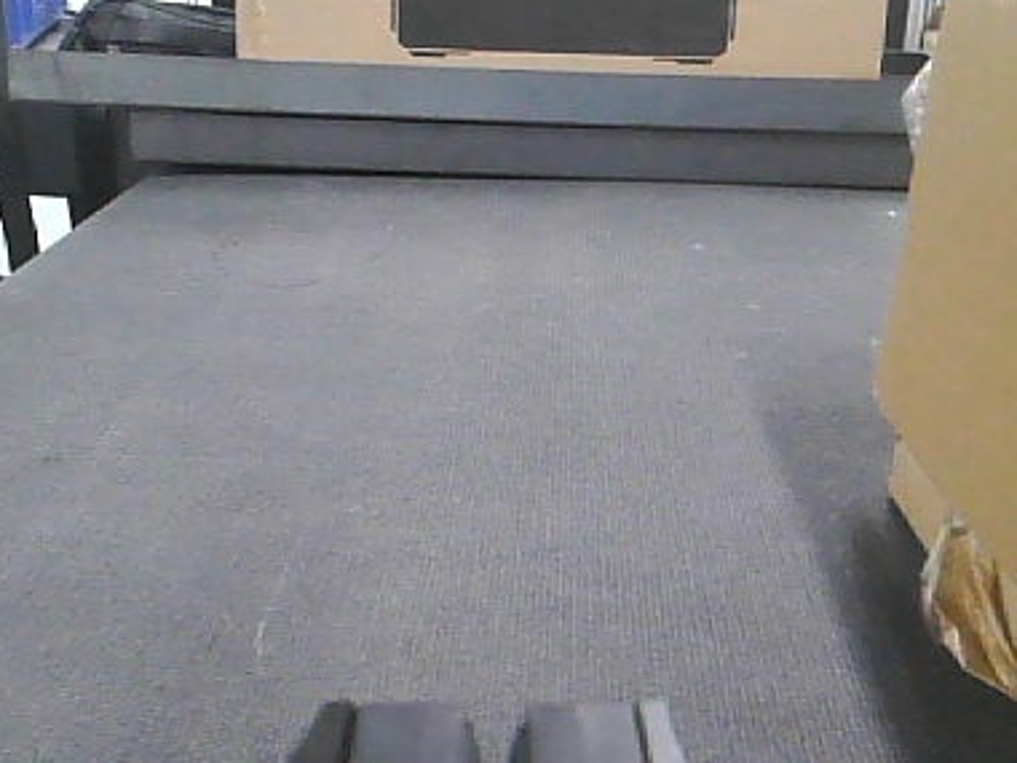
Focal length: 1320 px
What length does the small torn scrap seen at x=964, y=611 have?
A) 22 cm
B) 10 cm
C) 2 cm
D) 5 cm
D) 5 cm
